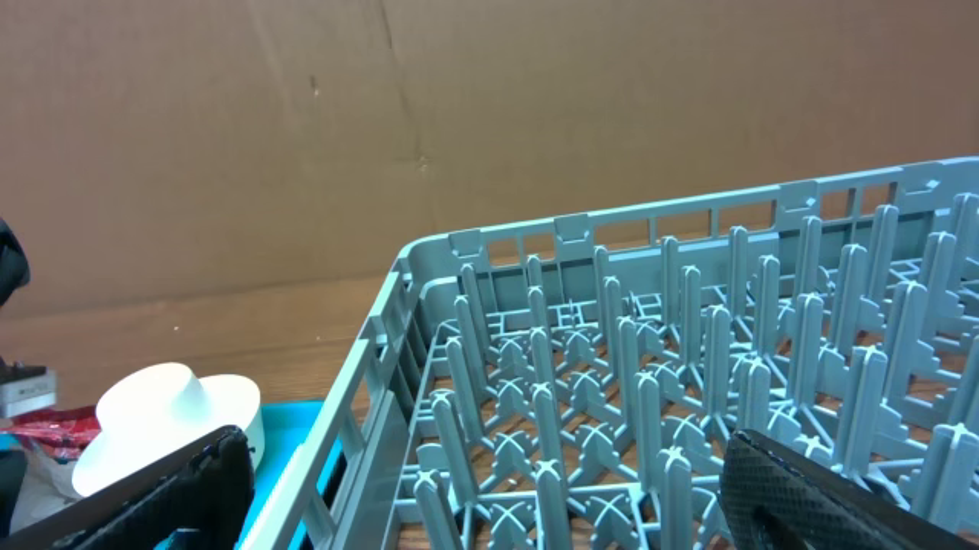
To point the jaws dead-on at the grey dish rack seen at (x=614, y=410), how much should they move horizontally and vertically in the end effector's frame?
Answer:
88 millimeters to the right, then 158 millimeters down
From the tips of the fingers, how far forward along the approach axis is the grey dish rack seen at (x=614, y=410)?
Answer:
202 millimeters
